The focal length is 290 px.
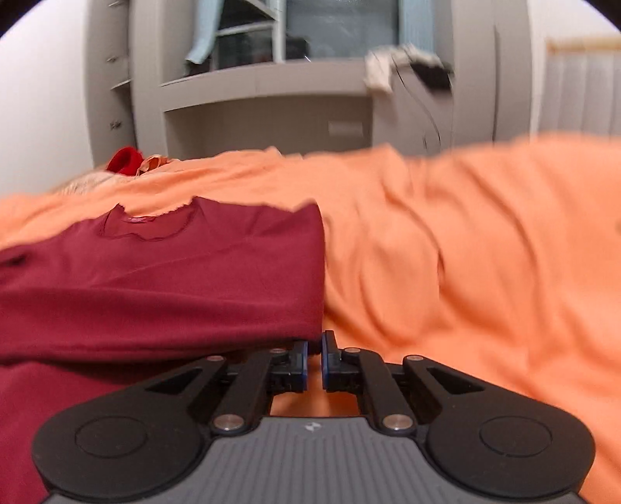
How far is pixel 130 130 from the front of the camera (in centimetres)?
180.5

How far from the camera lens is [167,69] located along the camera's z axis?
144.0 centimetres

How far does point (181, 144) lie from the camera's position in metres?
1.843

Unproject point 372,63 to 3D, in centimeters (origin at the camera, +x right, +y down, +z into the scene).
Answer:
(31.6, -113.0, 124.2)

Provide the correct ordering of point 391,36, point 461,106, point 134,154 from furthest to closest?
1. point 391,36
2. point 461,106
3. point 134,154

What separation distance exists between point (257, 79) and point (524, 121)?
1641mm

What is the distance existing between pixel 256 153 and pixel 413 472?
122.5cm

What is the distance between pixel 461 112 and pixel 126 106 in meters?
2.416

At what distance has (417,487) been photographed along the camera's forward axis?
43 millimetres

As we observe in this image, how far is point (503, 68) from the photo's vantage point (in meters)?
1.099

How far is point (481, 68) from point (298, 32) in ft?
5.001

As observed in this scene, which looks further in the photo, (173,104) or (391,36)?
(391,36)

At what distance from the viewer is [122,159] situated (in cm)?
109.0

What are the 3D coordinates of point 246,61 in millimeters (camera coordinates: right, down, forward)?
(-581, -1795, 1938)

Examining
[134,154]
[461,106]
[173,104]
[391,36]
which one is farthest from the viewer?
[391,36]

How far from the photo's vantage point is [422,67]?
1212 millimetres

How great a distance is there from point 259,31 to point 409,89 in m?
1.469

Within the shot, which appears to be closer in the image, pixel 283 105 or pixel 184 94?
pixel 184 94

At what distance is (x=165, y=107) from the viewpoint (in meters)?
1.530

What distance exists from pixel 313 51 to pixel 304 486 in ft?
8.623

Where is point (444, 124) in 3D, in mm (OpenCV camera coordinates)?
(743, -843, 1370)

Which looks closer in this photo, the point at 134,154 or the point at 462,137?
the point at 134,154

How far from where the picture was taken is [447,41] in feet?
3.882
